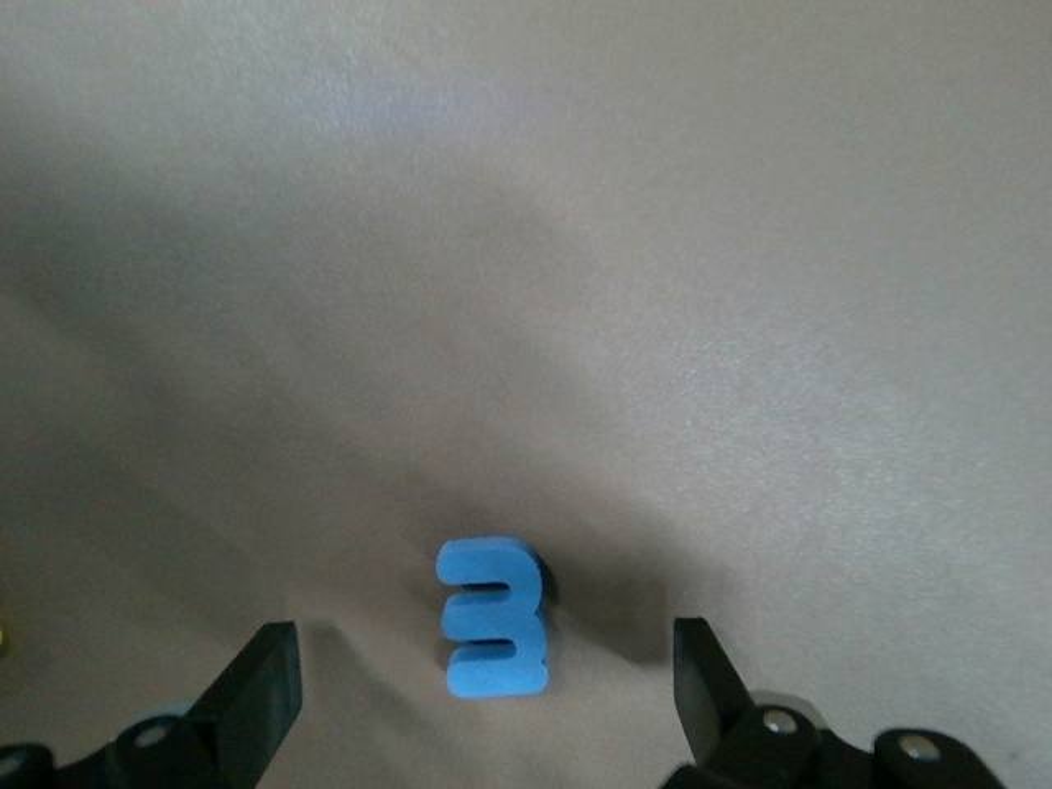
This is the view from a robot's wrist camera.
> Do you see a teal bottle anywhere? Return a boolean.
False
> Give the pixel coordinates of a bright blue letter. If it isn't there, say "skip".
490,617
